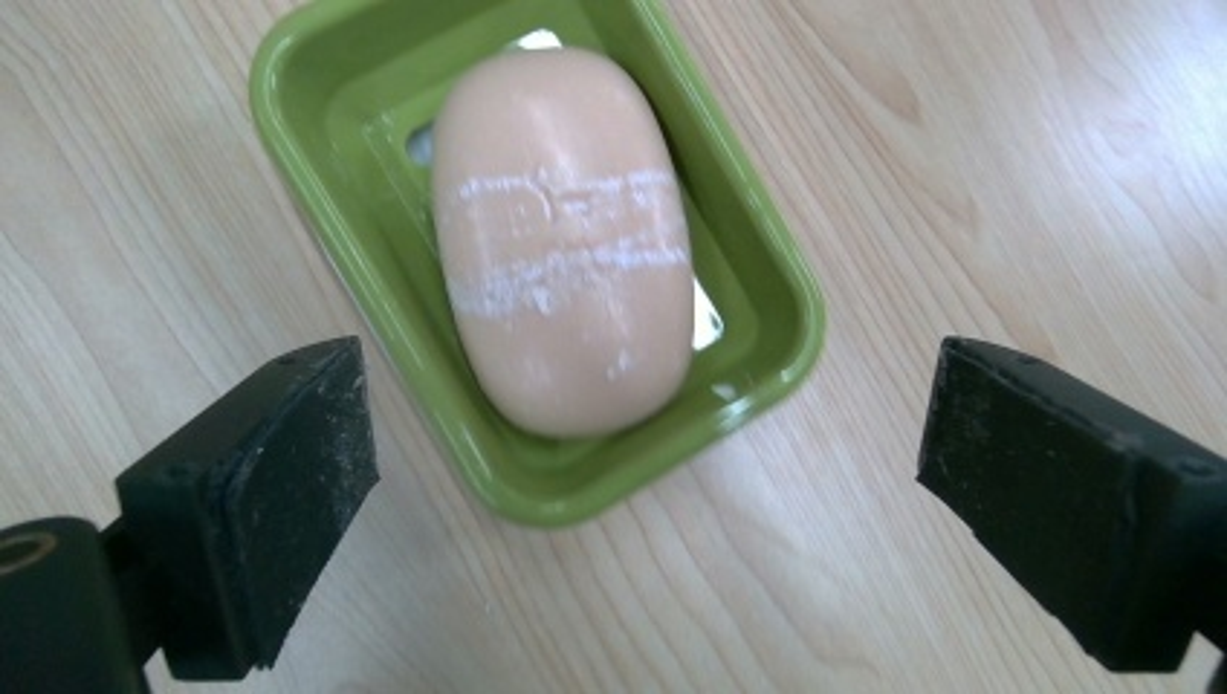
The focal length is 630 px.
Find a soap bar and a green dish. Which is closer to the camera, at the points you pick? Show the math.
Soap bar: at (559, 218), depth ≈ 12.6 cm
Green dish: at (360, 65), depth ≈ 14.9 cm
Compare the depths: 12.6 < 14.9
Closer: soap bar
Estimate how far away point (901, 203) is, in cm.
18.5
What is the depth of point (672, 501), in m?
0.177
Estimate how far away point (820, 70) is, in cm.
18.4
